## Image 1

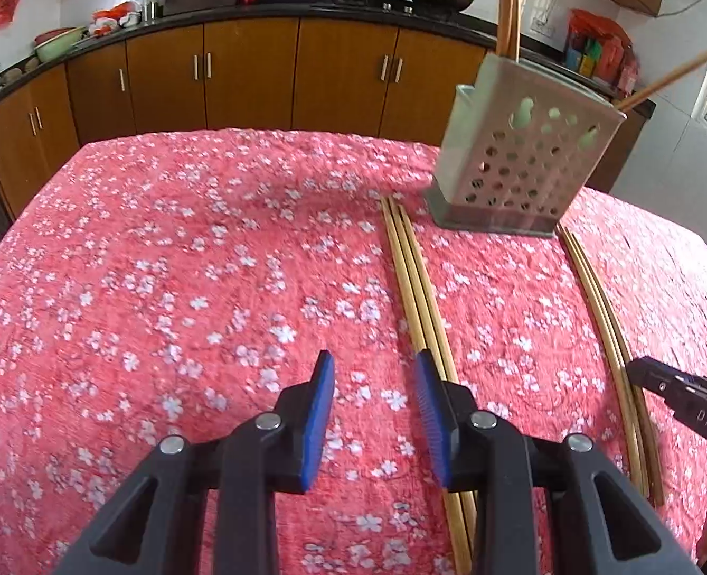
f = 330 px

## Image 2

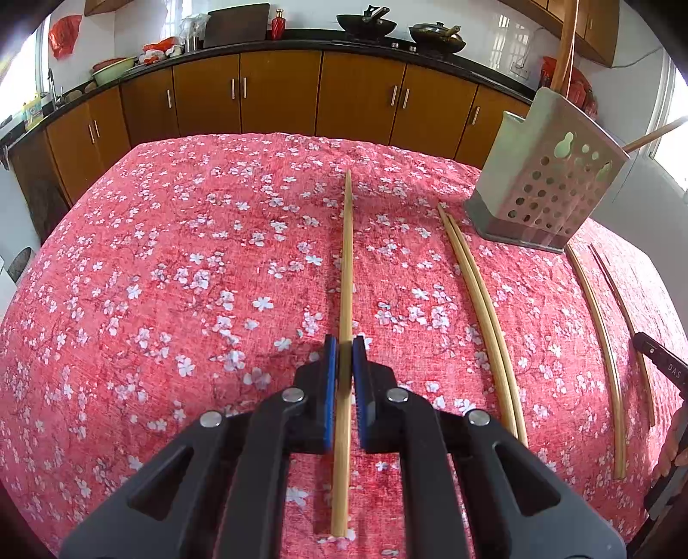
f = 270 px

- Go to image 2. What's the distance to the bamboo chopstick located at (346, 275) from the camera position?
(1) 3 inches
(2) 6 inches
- 2
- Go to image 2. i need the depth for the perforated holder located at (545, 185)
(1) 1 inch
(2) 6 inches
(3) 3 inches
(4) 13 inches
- 2
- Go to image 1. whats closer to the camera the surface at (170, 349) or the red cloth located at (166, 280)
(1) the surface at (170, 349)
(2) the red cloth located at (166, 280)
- 1
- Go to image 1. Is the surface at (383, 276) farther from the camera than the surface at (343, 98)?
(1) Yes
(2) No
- 2
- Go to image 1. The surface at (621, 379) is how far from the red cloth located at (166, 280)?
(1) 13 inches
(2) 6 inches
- 1
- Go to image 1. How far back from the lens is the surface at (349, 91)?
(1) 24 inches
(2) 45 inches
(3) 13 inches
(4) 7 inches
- 2
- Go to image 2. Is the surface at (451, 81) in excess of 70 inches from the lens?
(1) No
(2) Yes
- 1
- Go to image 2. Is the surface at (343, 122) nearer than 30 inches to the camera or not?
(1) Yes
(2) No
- 2
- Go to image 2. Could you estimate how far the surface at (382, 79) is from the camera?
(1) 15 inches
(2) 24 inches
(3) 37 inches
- 3
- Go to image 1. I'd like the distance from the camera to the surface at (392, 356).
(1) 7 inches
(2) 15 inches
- 1
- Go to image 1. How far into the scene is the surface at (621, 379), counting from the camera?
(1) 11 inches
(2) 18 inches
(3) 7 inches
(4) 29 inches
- 3
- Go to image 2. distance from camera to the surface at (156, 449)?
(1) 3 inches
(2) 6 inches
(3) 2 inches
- 1
